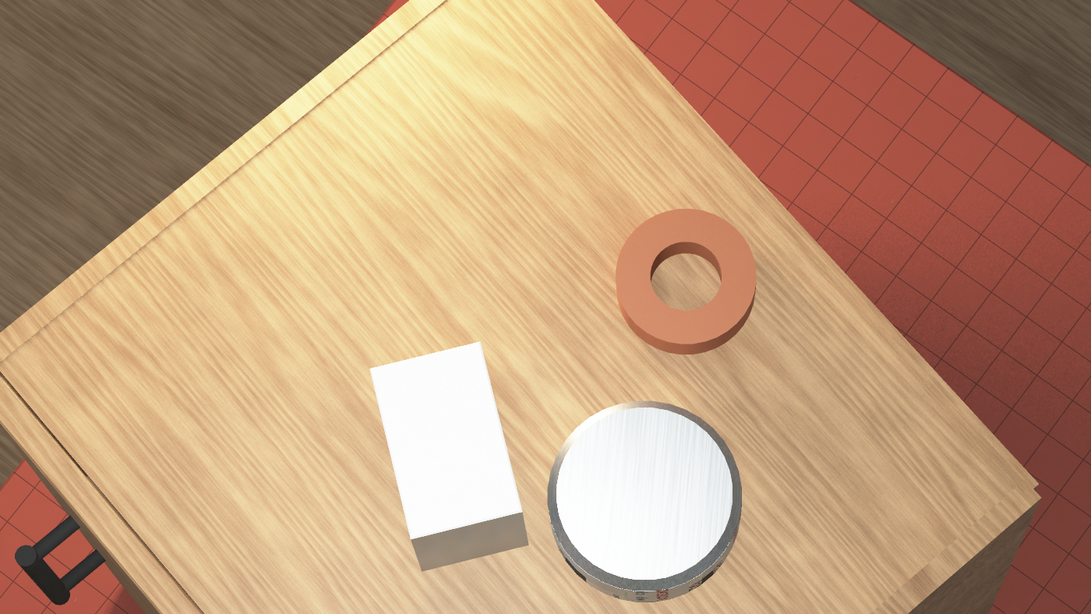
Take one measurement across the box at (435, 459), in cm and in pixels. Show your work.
Physical size ≈ 4.9 cm
Endpoints: (394, 470), (505, 443)
Size in the image = √((505 - 394)² + (470 - 443)²) = 114 px
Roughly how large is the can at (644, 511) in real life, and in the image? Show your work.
Physical size ≈ 8.8 cm
Endpoints: (644, 401), (644, 601)
Size in the image = 601 - 401 = 200 px
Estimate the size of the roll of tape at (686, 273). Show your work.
Physical size ≈ 6.6 cm
Endpoints: (686, 209), (686, 354)
Size in the image = 354 - 209 = 145 px
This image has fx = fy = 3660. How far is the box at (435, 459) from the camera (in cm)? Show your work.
Depth = focal length × physical size / size in the image = 3660 × 4.9 / 114 = 157.3 cm
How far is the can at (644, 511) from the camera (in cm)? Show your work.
Depth = focal length × physical size / size in the image = 3660 × 8.8 / 200 = 161.0 cm
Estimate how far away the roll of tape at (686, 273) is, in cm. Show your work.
Depth = focal length × physical size / size in the image = 3660 × 6.6 / 145 = 166.6 cm
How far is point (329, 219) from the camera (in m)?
1.67
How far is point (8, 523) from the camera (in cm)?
215.0
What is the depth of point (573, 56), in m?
1.69
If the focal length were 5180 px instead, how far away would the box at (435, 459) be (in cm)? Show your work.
Depth = focal length × physical size / size in the image = 5180 × 4.9 / 114 = 222.6 cm
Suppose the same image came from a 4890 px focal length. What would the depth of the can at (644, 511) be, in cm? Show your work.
Depth = focal length × physical size / size in the image = 4890 × 8.8 / 200 = 215.2 cm
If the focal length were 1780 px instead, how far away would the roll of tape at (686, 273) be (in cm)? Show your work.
Depth = focal length × physical size / size in the image = 1780 × 6.6 / 145 = 81.0 cm
